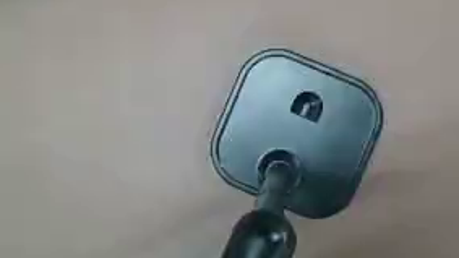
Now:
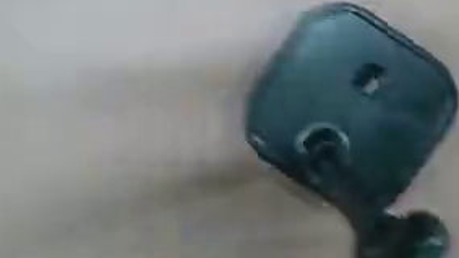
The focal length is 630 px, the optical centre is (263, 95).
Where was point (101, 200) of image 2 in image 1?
[115, 241]
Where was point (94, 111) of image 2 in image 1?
[98, 171]
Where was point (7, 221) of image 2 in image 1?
out of view
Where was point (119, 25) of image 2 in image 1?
[106, 102]
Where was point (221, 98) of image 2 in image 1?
[193, 143]
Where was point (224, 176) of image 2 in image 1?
[208, 205]
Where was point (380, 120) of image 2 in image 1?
[319, 135]
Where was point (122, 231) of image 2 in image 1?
out of view
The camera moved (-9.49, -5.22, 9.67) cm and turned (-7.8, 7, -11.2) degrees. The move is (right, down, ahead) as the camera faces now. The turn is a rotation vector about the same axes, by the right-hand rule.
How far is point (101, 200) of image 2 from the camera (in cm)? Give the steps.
Same point in image 1: (115, 241)
Lens distortion: small
Corrected for the turn = (115, 241) rotated by (7.8, -7, 11.2) degrees = (17, 118)
Disparity in x = 17 - 101 = -84 px
Pixels from centre = 17 - 263 = -246 px
Depth = (focal length * move right - pixels from centre * move ahead) / disparity = (630 * (-9.49) - (-246) * 9.67) / (-84) = (-5978.7 - (-2378.82)) / (-84) = -3599.88 / (-84) = 42.9 cm
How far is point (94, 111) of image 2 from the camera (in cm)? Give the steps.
Same point in image 1: (98, 171)
Lens distortion: small
Corrected for the turn = (98, 171) rotated by (7.8, -7, 11.2) degrees = (10, 44)
Disparity in x = 10 - 94 = -84 px
Pixels from centre = 10 - 263 = -253 px
Depth = (focal length * move right - pixels from centre * move ahead) / disparity = (630 * (-9.49) - (-253) * 9.67) / (-84) = (-5978.7 - (-2446.51)) / (-84) = -3532.19 / (-84) = 42.0 cm
